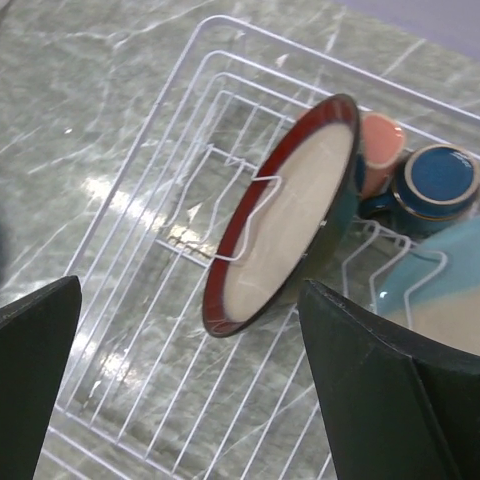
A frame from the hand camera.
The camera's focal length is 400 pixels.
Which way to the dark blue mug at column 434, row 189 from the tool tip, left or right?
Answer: Right
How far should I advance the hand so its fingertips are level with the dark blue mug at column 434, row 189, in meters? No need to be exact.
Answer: 0.14 meters
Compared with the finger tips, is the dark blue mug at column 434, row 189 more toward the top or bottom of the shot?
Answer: Top
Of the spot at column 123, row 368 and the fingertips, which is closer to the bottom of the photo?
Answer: The spot at column 123, row 368
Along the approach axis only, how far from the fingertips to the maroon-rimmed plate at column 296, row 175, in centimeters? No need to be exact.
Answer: 17 centimeters
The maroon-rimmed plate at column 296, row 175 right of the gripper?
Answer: Yes
